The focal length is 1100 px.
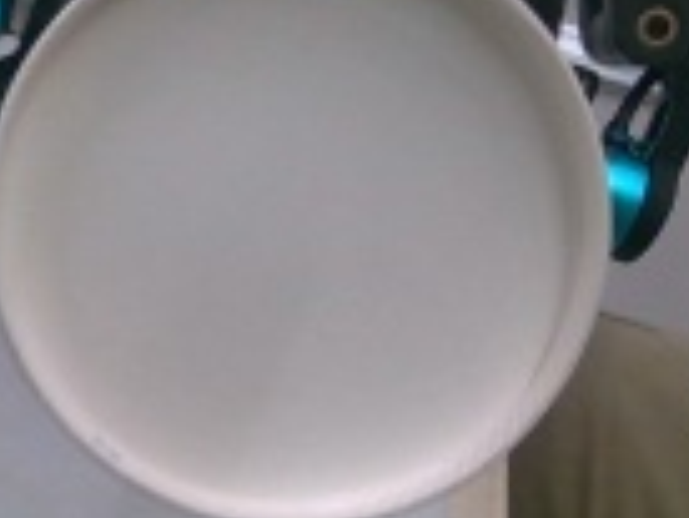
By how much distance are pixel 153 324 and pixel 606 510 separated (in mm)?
256

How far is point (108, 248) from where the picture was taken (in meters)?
0.134

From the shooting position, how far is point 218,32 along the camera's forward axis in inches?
4.65

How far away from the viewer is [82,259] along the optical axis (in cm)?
13.3

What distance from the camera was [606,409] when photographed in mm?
375

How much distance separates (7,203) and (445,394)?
59 millimetres

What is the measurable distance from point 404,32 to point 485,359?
4.3cm

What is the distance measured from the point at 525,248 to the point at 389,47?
33 mm

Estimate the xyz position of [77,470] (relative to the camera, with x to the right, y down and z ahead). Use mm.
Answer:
(-58, 45, 233)

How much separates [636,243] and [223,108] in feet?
0.208

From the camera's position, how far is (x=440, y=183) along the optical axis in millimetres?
131

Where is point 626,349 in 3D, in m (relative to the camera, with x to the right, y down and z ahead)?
(0.096, 0.031, 0.394)

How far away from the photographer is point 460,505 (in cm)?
24.7

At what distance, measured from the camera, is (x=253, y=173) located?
12.9cm

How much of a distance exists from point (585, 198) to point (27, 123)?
0.224 ft

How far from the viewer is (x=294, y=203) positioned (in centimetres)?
13.4

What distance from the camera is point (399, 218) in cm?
13.6

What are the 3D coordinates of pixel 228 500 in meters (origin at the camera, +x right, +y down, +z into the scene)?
(-0.014, 0.029, 0.132)
